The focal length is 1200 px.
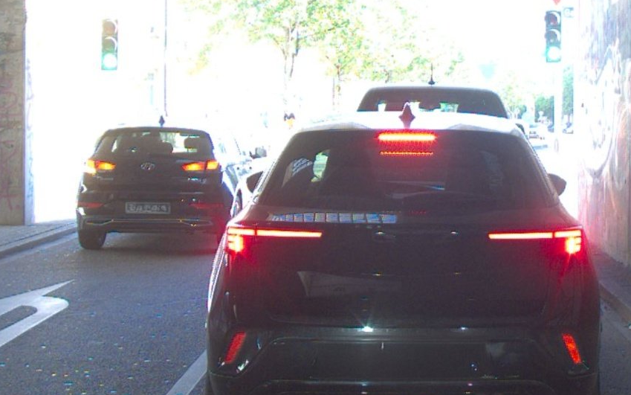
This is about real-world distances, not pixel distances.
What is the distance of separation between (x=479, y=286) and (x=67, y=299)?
19.6 ft

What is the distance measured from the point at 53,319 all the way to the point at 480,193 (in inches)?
201

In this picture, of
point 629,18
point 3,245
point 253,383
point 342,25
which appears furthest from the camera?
point 342,25

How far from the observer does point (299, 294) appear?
16.9 ft

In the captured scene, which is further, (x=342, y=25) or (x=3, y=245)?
(x=342, y=25)

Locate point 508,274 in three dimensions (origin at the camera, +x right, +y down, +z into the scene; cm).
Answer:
(81, 31, 501)

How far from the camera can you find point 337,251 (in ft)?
16.4

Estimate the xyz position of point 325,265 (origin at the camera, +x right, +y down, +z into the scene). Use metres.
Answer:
(0.05, 0.27, 4.96)

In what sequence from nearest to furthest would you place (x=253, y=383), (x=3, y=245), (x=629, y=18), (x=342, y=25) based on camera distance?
(x=253, y=383) → (x=629, y=18) → (x=3, y=245) → (x=342, y=25)

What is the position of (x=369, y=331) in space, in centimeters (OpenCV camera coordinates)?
(22, 52, 495)

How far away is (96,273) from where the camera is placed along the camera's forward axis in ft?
42.7

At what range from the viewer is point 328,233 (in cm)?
507

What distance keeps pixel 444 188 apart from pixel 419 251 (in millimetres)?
284

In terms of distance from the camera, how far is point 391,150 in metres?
5.11

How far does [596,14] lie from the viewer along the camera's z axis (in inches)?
552

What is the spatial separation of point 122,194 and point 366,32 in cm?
4851

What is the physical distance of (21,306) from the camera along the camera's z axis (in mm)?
10013

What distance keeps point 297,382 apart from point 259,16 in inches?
1970

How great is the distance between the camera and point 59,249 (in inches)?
552

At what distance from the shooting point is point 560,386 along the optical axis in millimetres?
5098

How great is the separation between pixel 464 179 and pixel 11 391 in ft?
10.5
